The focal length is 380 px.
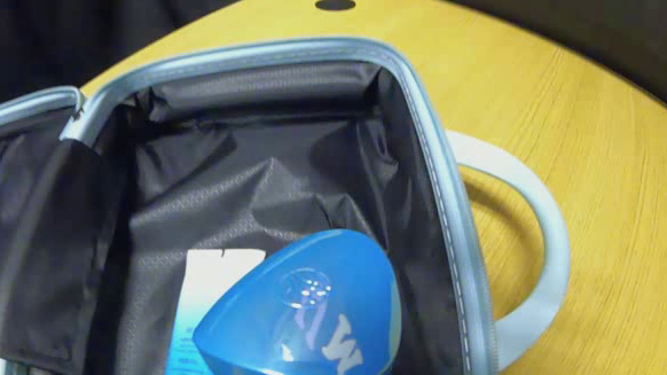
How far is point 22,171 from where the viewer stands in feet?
0.717

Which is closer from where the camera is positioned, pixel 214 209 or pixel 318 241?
pixel 318 241

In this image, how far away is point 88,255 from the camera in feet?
0.580

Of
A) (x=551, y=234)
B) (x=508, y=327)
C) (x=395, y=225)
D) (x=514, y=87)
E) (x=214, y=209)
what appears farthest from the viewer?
(x=514, y=87)

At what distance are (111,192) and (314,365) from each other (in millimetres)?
213

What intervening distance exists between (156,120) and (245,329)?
0.259 m

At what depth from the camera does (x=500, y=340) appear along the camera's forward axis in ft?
0.454

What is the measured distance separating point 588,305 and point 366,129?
0.730ft

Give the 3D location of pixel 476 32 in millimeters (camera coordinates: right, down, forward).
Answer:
(192, -242, 434)

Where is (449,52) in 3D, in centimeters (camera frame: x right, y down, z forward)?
(13.8, -18.5, 39.8)

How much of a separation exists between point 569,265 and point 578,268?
0.325 feet

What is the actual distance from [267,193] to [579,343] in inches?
9.67

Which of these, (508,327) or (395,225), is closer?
(508,327)

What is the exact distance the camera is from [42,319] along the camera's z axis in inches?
5.19

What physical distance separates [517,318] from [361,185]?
136 mm

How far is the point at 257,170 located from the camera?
0.250 meters

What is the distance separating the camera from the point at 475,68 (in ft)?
1.236

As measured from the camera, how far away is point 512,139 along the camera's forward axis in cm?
30.6

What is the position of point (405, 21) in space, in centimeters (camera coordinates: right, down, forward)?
(9.9, -25.9, 45.2)

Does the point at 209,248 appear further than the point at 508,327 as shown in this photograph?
Yes

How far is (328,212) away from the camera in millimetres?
228

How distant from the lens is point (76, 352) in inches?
5.44

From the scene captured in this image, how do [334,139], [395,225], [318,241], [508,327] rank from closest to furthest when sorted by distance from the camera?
1. [318,241]
2. [508,327]
3. [395,225]
4. [334,139]
